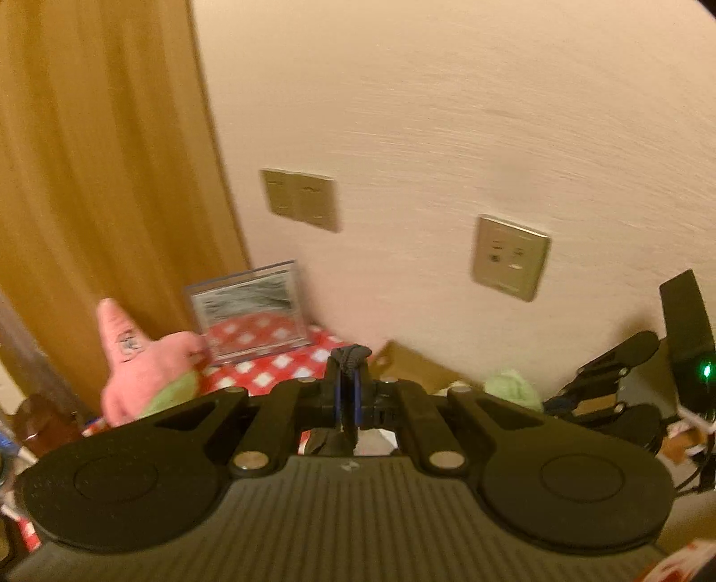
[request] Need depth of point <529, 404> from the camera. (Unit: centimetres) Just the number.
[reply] 25.0
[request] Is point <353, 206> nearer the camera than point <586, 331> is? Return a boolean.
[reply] false
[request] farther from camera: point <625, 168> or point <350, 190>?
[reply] point <350, 190>
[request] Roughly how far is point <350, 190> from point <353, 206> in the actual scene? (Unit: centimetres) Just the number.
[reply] 2.4
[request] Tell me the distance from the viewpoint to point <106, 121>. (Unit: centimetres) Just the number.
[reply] 40.2
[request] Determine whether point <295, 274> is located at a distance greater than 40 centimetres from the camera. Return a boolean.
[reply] true
